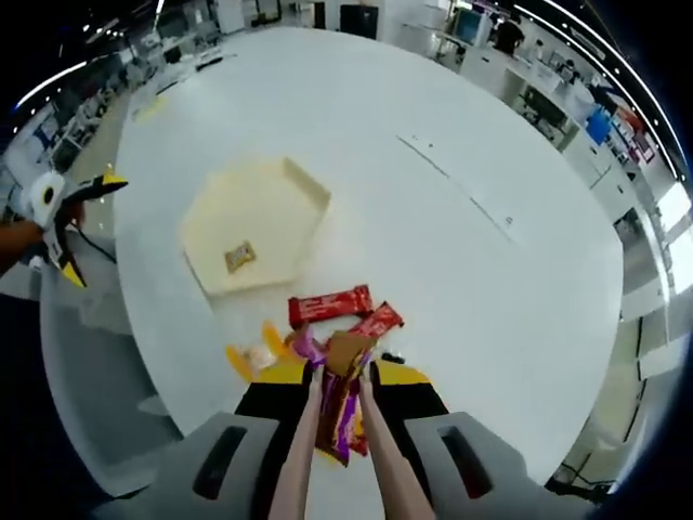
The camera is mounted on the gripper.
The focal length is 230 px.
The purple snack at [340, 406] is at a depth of one hundred seven millimetres.
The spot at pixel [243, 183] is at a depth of three hundred twenty-three millimetres.
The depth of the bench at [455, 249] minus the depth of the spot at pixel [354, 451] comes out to one hundred eight millimetres.
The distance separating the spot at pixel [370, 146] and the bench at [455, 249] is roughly two hundred thirty millimetres.
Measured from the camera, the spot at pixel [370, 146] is three hundred seventy-three millimetres away.
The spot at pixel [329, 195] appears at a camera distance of two hundred eighty-five millimetres.
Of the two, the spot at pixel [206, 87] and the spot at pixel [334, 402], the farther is the spot at pixel [206, 87].
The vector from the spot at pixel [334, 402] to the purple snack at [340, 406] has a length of four millimetres.
